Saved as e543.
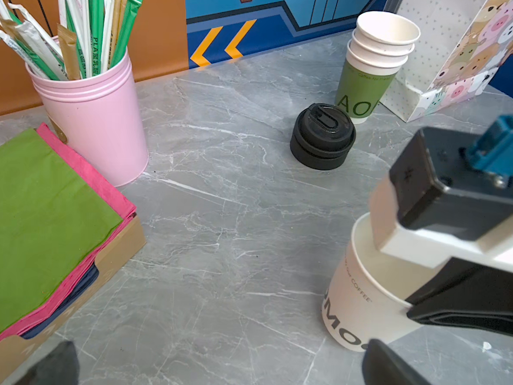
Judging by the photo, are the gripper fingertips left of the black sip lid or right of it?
left

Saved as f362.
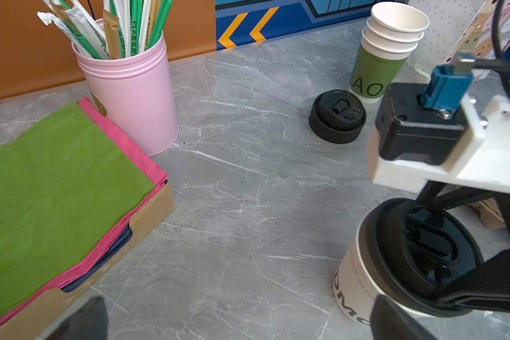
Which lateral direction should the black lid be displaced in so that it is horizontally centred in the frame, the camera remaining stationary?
left

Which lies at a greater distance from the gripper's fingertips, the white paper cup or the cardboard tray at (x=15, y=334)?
cardboard tray

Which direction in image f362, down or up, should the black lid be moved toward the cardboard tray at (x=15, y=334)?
down

